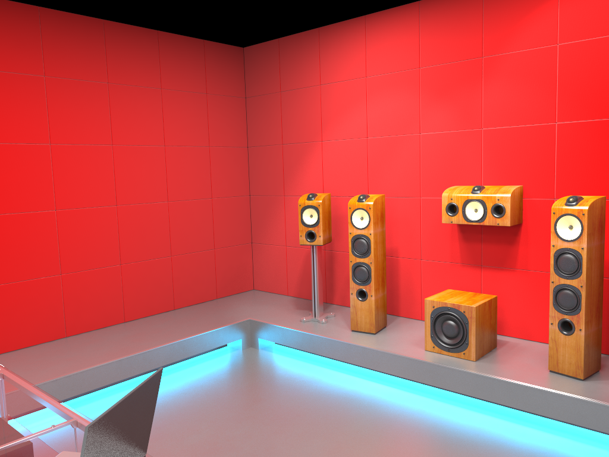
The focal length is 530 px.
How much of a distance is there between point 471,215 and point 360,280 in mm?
932

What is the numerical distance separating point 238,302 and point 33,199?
2.03 meters

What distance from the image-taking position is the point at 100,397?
11.8ft

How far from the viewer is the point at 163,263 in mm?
4768

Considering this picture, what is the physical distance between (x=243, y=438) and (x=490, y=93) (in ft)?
9.22

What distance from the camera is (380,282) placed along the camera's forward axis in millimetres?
4023

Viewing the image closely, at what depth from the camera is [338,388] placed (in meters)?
3.61

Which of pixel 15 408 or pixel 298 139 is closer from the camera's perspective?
pixel 15 408

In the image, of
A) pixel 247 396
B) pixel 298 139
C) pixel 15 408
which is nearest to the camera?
pixel 15 408

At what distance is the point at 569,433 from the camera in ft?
9.58

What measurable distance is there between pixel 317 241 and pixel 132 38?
2.31 m

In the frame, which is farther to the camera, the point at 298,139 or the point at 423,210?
the point at 298,139

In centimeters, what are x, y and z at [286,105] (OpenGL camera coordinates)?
(-17, 118, -503)

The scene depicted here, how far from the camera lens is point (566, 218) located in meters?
3.00

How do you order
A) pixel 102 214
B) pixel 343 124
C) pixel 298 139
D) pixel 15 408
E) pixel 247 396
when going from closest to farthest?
pixel 15 408
pixel 247 396
pixel 102 214
pixel 343 124
pixel 298 139

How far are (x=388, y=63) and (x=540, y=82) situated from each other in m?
1.22

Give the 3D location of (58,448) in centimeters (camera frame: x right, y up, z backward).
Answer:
(-73, -66, -157)

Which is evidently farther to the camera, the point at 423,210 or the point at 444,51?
the point at 423,210

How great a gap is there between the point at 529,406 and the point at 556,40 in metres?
2.29

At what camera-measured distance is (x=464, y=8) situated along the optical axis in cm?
379

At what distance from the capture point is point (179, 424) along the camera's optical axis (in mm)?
3171

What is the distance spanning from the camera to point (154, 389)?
55.3 inches

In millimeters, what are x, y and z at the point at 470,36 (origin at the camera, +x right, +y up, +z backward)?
(1189, 1376, -3785)
